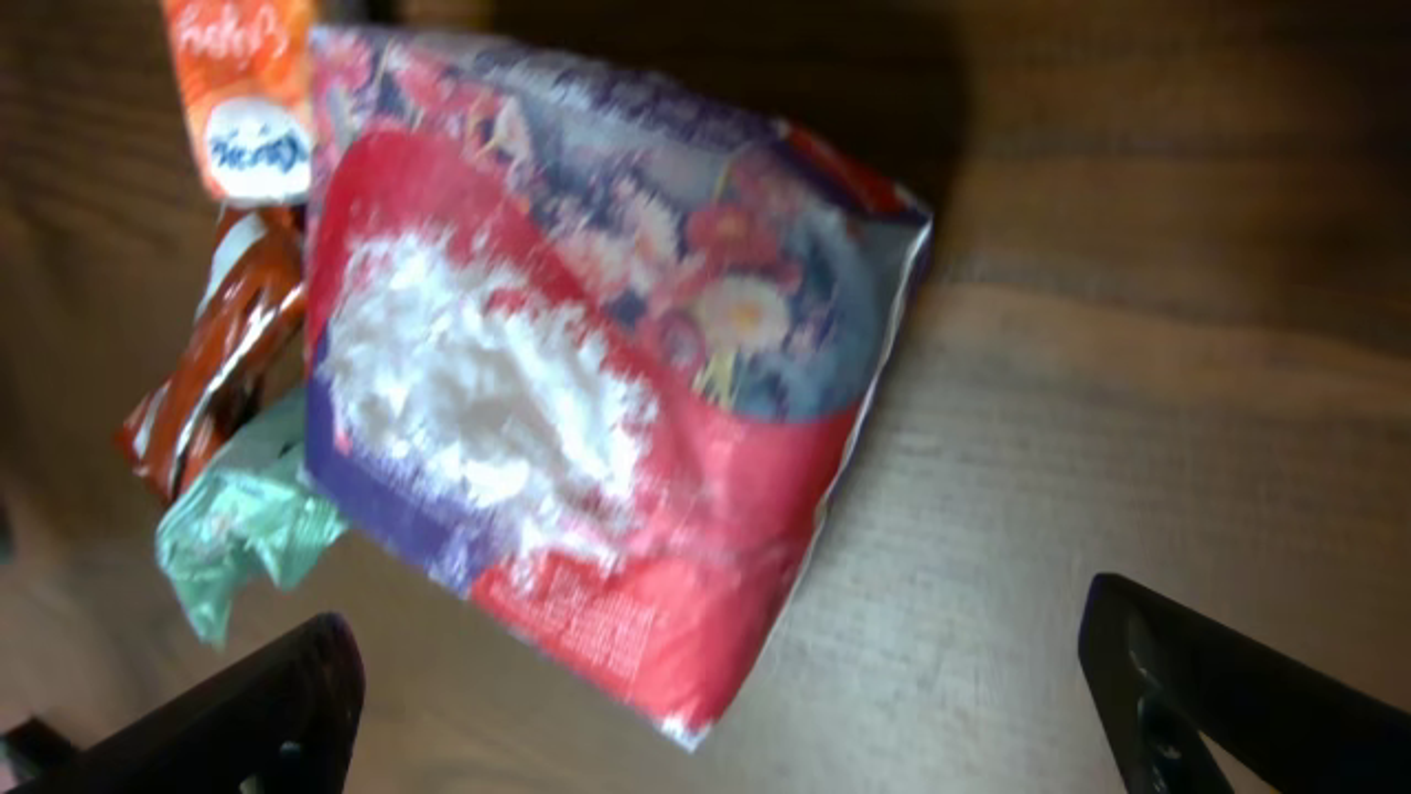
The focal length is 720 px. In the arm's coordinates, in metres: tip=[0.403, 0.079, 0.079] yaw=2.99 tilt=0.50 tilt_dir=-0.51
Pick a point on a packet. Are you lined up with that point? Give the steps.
Packet: at (614, 267)
Where the gripper would land: (812, 522)
Error right in the picture ≈ -0.032 m
Error up in the picture ≈ 0.048 m
Picture right, in the arm's axes = (cos(yaw), sin(yaw)) = (cos(2.99), sin(2.99)) = (-0.989, 0.151)
Picture up, in the arm's axes = (-sin(yaw), cos(yaw)) = (-0.151, -0.989)
Move = error right × picture right + error up × picture up = -0.032 × (-0.989, 0.151) + 0.048 × (-0.151, -0.989) = (0.024, -0.052) m
Target = tip + move = (0.403, 0.079) + (0.024, -0.052) = (0.427, 0.027) m
Distance to move = √(0.024² + (-0.052)²) = 0.057 m
Lined up (within 0.02 m)? 0.057 ≥ 0.02, so no
